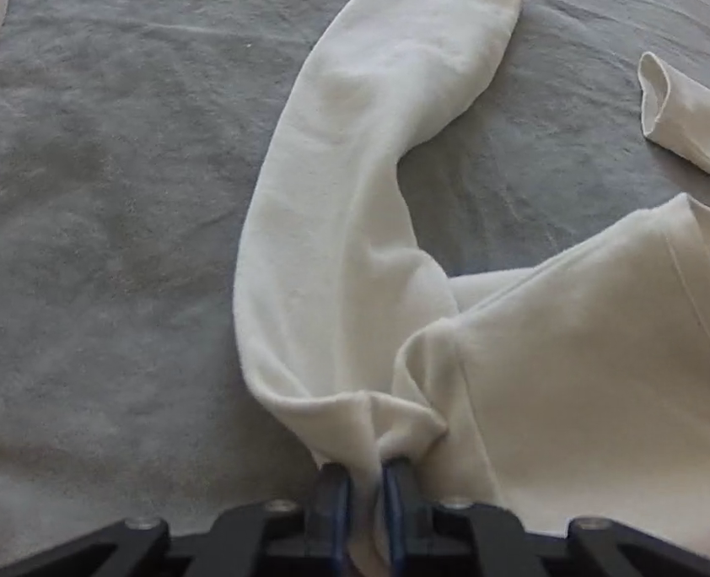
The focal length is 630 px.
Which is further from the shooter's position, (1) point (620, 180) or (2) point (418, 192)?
(1) point (620, 180)

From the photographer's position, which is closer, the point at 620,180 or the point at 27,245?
the point at 27,245

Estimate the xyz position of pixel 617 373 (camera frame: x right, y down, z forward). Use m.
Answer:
(0.070, 0.022, 0.156)

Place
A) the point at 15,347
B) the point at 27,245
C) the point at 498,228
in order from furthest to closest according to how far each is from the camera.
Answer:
the point at 498,228 → the point at 27,245 → the point at 15,347

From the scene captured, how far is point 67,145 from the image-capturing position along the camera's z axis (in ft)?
0.743

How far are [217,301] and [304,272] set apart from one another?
0.032m

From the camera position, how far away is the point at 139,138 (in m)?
0.235

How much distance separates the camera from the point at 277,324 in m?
0.174

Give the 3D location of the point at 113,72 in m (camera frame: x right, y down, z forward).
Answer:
(-0.107, -0.097, 0.256)

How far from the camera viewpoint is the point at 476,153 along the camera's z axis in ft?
0.862

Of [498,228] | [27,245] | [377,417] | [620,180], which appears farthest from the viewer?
[620,180]

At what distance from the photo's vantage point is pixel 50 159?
0.725 ft

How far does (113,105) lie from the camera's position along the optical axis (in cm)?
24.3

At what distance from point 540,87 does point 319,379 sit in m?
0.216

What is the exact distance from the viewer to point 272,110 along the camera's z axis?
0.257 m

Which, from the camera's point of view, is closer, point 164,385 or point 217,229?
point 164,385

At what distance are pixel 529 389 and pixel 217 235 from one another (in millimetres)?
116

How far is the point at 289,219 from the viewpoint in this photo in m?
0.197

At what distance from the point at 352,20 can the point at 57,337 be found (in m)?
0.210

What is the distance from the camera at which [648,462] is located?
0.495 feet

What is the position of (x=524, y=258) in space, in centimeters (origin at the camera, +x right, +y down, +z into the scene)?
(6.4, -1.2, 23.2)

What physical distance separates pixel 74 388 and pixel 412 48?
0.210m
